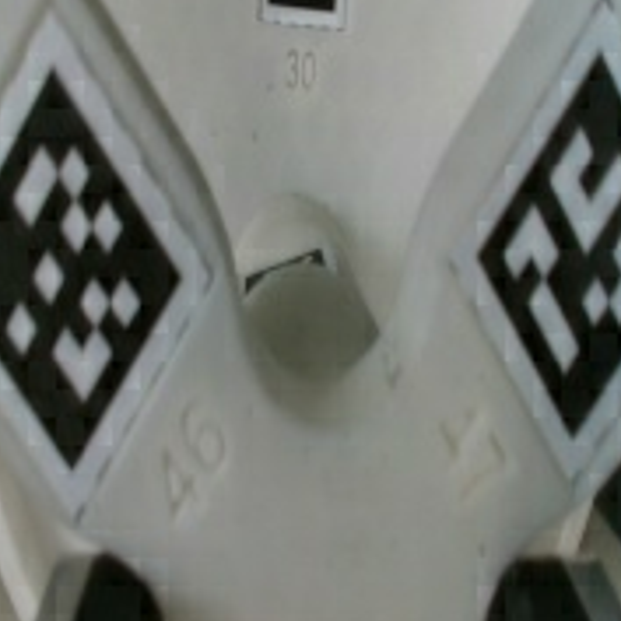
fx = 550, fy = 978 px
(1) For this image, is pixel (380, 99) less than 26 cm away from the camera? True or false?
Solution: true
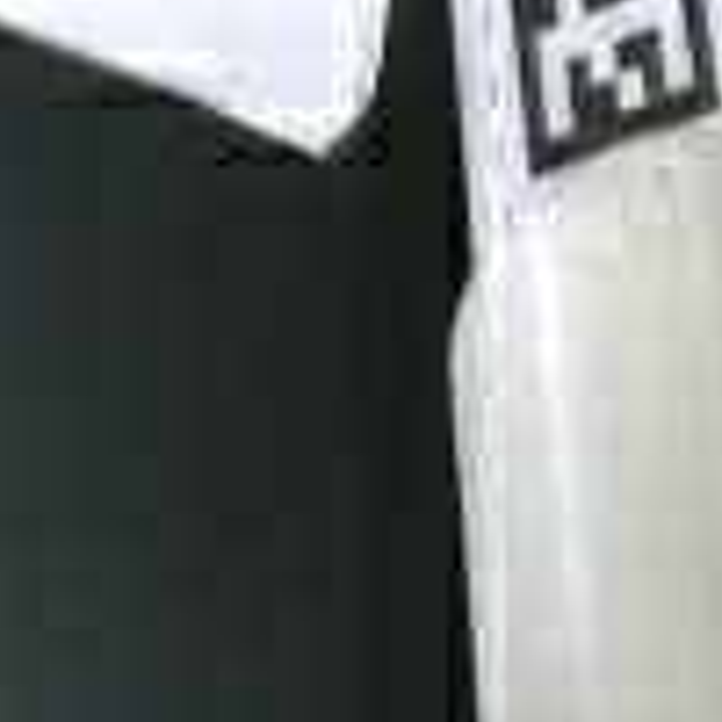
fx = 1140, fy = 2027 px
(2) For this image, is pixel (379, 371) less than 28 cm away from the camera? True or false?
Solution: true
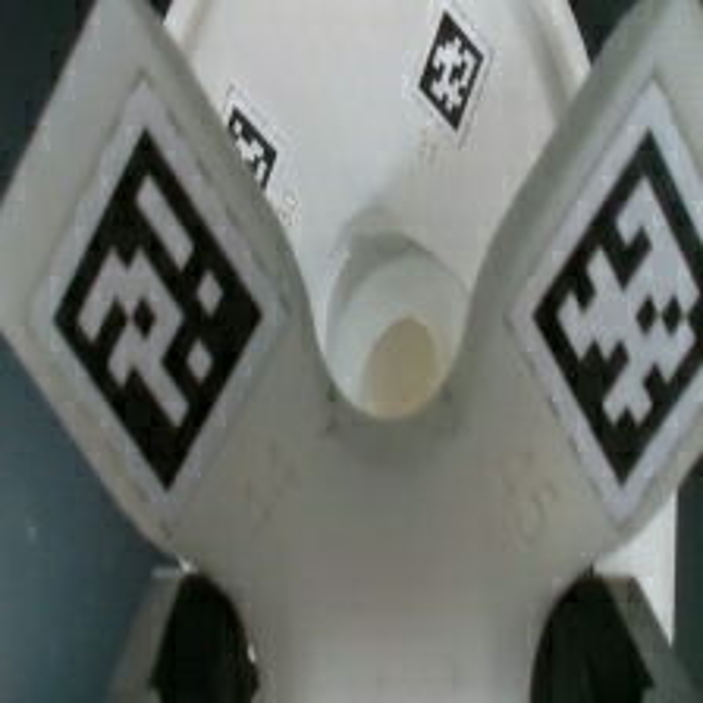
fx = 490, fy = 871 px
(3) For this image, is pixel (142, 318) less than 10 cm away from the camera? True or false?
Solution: true
